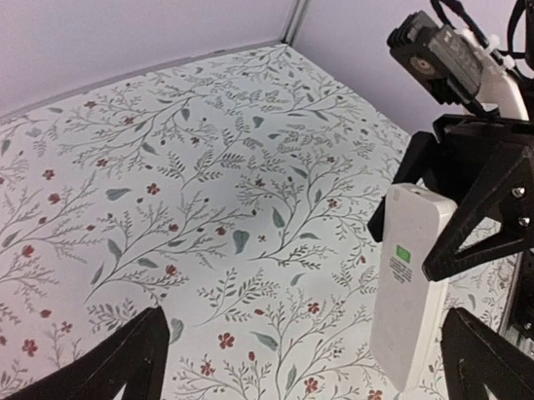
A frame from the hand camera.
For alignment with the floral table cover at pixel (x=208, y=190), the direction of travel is left.
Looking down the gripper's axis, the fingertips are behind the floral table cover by 293 mm.
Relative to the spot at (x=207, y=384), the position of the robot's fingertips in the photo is higher.
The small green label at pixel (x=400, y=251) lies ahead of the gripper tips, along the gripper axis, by 82 mm.
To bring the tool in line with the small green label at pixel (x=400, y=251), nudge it right.
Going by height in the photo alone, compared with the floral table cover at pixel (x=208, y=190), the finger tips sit lower.
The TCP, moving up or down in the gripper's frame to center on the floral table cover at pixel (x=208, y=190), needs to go 118 mm down.
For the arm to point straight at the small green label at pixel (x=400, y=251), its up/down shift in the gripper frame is 37 mm down.
